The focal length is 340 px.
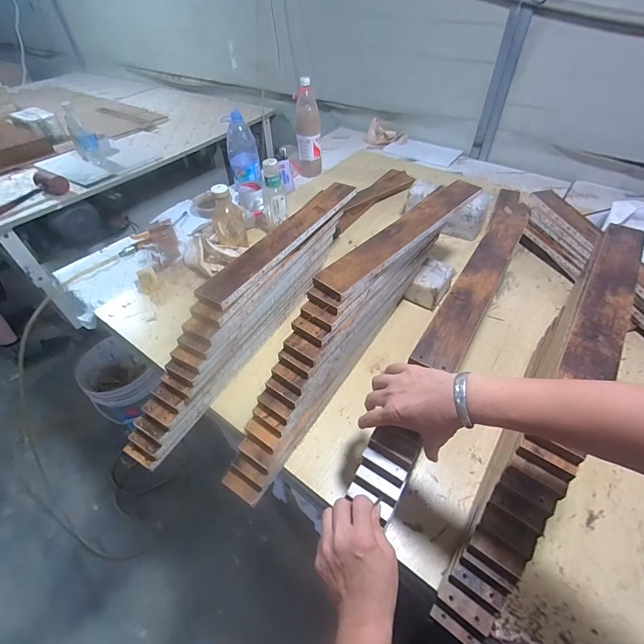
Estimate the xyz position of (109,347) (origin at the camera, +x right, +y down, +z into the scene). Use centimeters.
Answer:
(-94.4, 11.5, 150.4)

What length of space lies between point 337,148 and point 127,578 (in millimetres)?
1908

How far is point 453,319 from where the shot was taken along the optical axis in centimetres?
51.5

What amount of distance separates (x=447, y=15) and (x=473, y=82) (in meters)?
0.254

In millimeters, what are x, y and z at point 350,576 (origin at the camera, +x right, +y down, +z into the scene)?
(29, 262, 350)

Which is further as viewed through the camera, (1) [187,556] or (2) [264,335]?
(1) [187,556]

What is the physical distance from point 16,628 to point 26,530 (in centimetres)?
32.4

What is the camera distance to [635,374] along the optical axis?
2.250ft

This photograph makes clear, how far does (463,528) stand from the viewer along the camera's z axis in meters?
0.486

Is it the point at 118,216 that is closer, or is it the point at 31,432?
the point at 31,432

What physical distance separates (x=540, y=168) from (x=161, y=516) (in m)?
2.045

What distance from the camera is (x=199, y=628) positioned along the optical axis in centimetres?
111.3

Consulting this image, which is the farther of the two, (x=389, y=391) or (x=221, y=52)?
(x=221, y=52)

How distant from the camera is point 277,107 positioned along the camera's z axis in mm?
1900

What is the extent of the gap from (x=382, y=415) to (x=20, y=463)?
1833mm

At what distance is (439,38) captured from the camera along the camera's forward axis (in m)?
1.348

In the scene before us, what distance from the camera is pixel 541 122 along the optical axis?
1.259 m

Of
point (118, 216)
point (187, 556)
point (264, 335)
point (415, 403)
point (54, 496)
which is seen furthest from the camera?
point (118, 216)

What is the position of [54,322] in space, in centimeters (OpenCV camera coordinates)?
(-148.4, 0.4, 188.1)

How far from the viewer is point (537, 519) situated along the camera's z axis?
396 mm

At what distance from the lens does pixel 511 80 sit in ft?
3.981

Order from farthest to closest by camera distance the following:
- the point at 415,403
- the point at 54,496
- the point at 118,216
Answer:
the point at 118,216 → the point at 54,496 → the point at 415,403

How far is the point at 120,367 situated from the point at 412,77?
6.057 feet
